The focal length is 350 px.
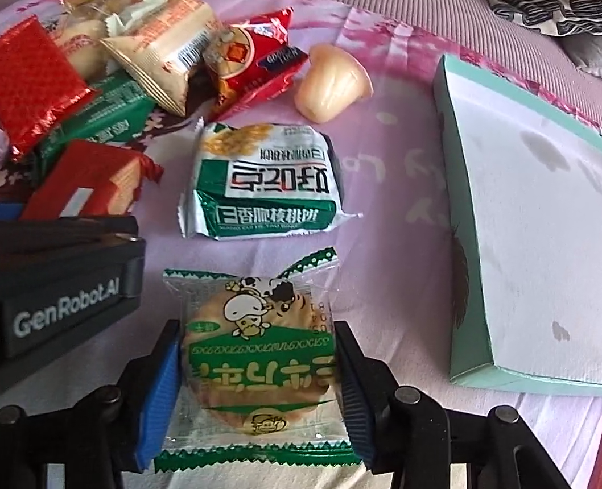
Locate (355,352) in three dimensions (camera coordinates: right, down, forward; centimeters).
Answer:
(1.7, 3.1, 9.8)

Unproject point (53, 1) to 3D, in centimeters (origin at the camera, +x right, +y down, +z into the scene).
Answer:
(-29.2, -30.3, 27.0)

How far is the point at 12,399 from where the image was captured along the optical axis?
0.321 feet

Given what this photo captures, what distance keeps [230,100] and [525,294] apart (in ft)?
0.64

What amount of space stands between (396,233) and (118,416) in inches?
5.65

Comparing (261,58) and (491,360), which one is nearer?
(491,360)

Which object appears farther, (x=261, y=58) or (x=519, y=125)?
(x=519, y=125)

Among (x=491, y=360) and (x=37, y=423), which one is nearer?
(x=37, y=423)

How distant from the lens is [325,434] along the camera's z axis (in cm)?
9.4

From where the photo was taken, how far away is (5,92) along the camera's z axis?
0.13 m

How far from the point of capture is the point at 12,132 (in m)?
0.13

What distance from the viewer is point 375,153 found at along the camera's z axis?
0.20 metres

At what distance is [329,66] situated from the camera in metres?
0.19

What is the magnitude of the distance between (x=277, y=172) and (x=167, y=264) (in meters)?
0.06

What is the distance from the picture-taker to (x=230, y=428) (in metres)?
0.09

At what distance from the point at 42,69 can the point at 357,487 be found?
261mm

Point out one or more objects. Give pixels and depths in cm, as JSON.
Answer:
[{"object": "green-and-white packet", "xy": [267, 189], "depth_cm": 13.9}, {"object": "round cookie packet", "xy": [255, 348], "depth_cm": 9.9}, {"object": "teal tray", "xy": [460, 268], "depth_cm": 15.1}]

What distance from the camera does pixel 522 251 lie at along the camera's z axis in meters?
0.18
